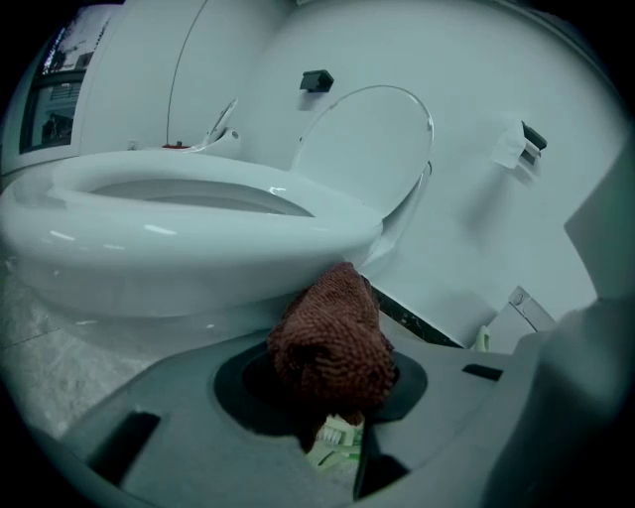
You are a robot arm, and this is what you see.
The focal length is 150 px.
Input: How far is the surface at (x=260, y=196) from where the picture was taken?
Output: 29.6 centimetres
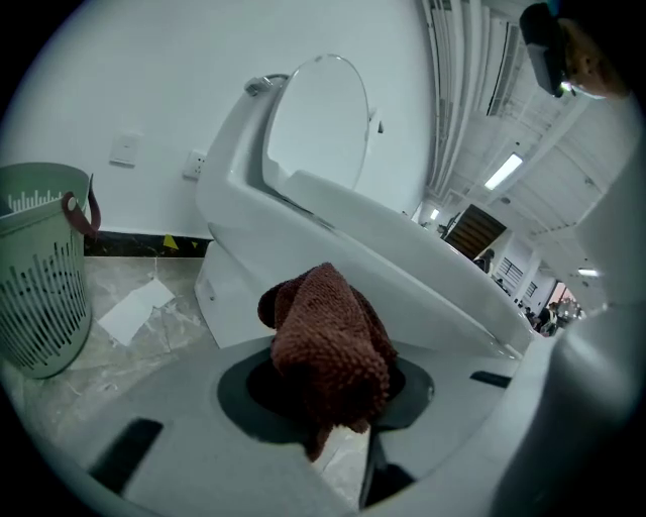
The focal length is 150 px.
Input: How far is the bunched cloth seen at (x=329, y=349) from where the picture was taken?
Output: 5.3 centimetres
